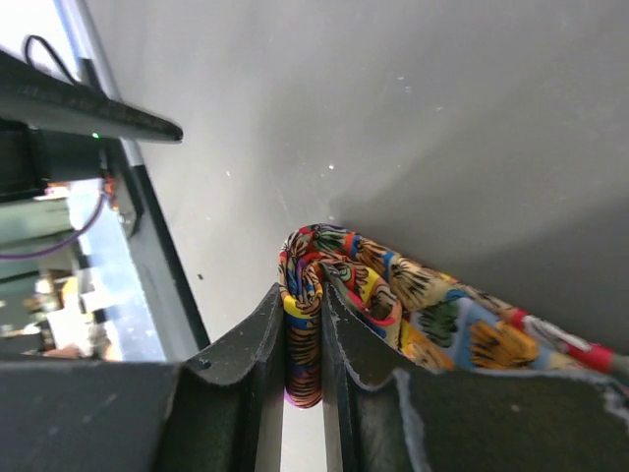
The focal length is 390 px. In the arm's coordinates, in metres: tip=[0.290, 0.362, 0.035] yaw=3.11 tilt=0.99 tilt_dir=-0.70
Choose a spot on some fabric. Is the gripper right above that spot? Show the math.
Fabric: pixel (444, 324)
Where the gripper would land: (343, 277)
Error right in the picture ≈ 0.054 m
Error up in the picture ≈ 0.008 m (measured parallel to the ground, though from here the point appears below the landing spot)
Picture right, in the arm's axes = (cos(yaw), sin(yaw)) = (cos(3.11), sin(3.11)) = (-1.000, 0.032)
Picture up, in the arm's axes = (-sin(yaw), cos(yaw)) = (-0.032, -1.000)
Move = error right * picture right + error up * picture up = 0.054 * (-1.000, 0.032) + 0.008 * (-0.032, -1.000) = (-0.054, -0.006) m
New position = tip + move = (0.290, 0.362) + (-0.054, -0.006) = (0.236, 0.356) m
Length of the move = sqrt((-0.054)^2 + (-0.006)^2) = 0.054 m
Lined up (within 0.02 m)? 0.054 >= 0.02, so no
